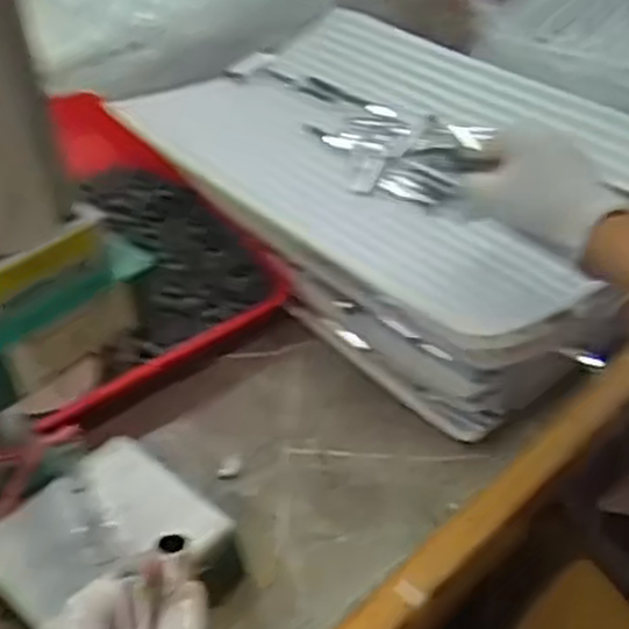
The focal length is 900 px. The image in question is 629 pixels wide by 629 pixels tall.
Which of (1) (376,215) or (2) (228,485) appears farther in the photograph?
(1) (376,215)

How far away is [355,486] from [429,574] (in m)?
0.106

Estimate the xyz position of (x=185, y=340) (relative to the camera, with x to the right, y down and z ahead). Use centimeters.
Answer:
(-10.7, 2.1, 76.0)

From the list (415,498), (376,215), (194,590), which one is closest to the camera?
(194,590)

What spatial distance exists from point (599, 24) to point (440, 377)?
512 mm

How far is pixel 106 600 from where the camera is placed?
42.4cm

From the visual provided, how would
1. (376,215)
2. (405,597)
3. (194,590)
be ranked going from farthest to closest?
(376,215)
(405,597)
(194,590)

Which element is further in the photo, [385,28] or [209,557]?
[385,28]

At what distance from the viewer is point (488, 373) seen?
2.181 ft

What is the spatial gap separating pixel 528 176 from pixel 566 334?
0.150 m

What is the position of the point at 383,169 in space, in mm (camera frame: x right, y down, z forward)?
(62, -131, 806)

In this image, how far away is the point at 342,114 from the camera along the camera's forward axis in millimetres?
902

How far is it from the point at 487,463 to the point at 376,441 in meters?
0.086

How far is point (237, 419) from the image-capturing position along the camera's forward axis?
2.325 feet

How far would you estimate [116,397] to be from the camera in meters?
0.721

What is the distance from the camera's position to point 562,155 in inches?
22.82

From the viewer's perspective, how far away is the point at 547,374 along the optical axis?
700 mm

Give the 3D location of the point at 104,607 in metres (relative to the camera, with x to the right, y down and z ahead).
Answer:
(-0.096, 0.133, 0.423)

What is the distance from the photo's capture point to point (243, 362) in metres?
0.771

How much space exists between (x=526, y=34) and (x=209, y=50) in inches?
15.89

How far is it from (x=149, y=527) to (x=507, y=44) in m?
0.661

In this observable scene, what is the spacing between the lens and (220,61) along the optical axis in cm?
114.9
